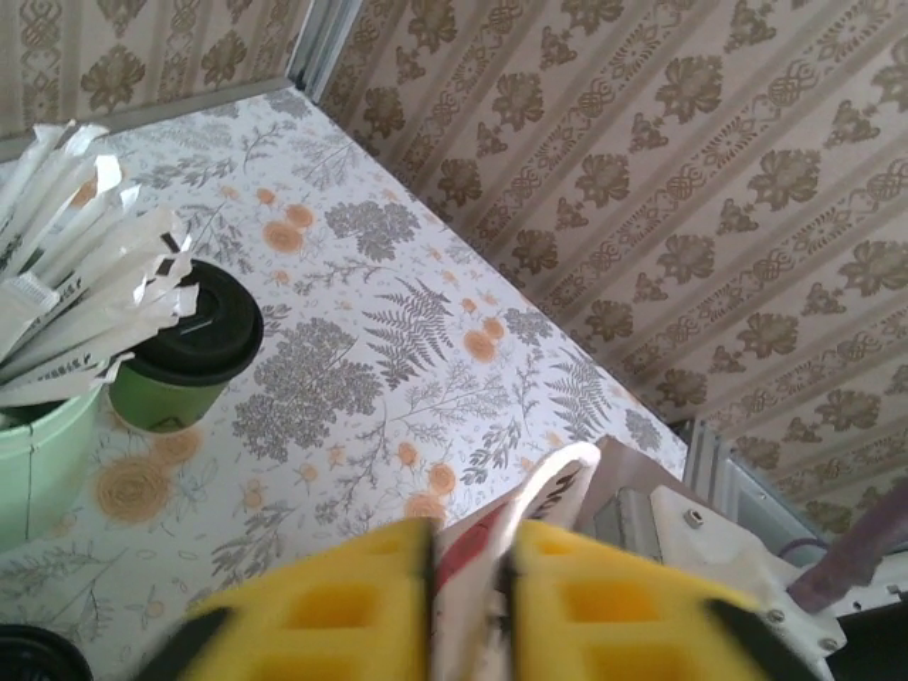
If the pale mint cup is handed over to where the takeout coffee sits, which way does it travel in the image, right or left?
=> Right
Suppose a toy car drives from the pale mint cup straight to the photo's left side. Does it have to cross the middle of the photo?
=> No
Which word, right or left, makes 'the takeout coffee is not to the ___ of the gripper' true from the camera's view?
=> Right
